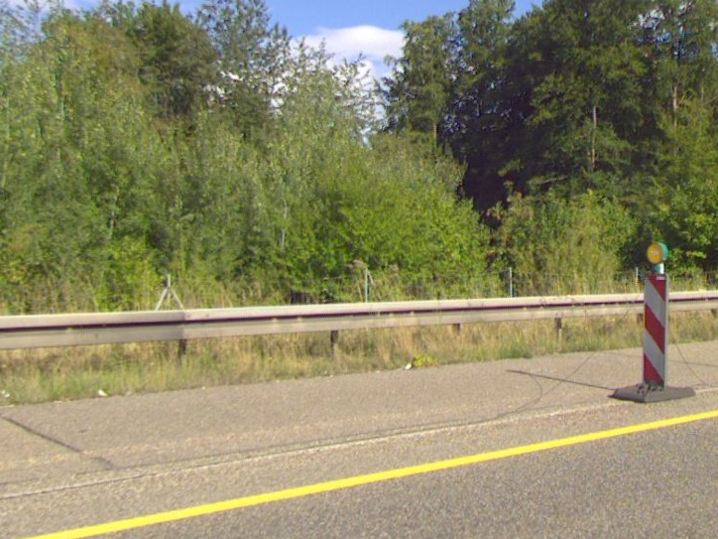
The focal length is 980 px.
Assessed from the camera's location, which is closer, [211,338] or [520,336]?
[211,338]

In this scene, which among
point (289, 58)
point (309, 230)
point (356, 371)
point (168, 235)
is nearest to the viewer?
point (356, 371)

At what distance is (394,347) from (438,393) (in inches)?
120

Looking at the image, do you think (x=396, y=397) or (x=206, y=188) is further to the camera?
(x=206, y=188)

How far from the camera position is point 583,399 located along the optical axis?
30.2ft

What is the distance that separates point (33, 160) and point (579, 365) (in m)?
20.1

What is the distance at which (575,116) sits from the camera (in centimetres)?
7550

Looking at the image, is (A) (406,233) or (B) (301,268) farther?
(A) (406,233)

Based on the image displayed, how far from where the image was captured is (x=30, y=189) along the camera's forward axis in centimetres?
2458

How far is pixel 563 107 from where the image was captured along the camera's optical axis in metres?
76.3

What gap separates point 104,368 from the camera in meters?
10.8

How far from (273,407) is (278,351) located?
8.94ft

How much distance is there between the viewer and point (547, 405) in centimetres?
884

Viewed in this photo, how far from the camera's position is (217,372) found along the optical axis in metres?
10.5

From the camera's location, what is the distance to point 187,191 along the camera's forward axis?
2713 centimetres

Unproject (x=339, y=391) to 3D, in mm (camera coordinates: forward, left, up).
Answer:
(9713, 175, -1144)

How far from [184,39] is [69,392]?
147 feet

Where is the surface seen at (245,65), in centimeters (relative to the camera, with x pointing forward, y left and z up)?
(5632, 632, 1118)

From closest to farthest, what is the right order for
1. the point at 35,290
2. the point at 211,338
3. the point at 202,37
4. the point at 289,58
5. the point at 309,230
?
the point at 211,338 < the point at 35,290 < the point at 309,230 < the point at 202,37 < the point at 289,58

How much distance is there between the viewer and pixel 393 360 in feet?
38.7

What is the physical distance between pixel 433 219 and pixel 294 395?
15.5 meters

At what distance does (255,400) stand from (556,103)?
7061cm

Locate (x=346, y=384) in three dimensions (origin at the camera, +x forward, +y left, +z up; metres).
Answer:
(10.19, 0.11, -1.13)
